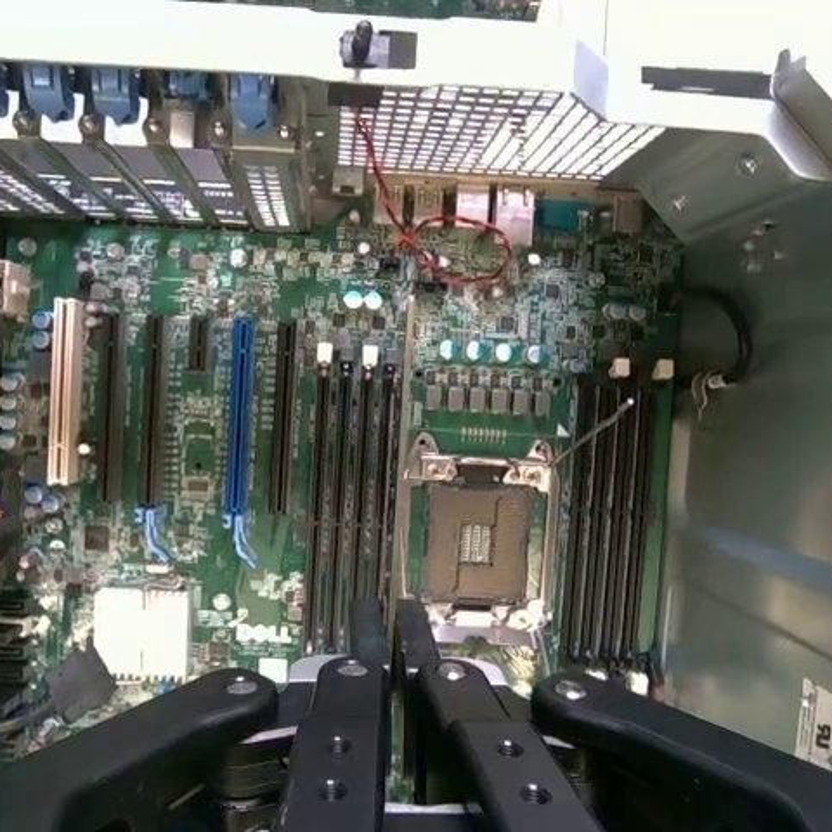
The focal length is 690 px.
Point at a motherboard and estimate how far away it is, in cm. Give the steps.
Pixel: (264, 432)
Endpoints: (0, 478), (668, 441)
Size in the image = sqrt((668 - 0)**2 + (478 - 441)**2) = 669 px
Physical size ~ 31.2 cm
Distance = focal length * physical size / size in the image = 690 * 31.2 / 669 = 32.2 cm
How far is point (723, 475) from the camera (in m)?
0.291
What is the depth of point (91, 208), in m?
0.300
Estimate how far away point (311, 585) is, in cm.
32.4
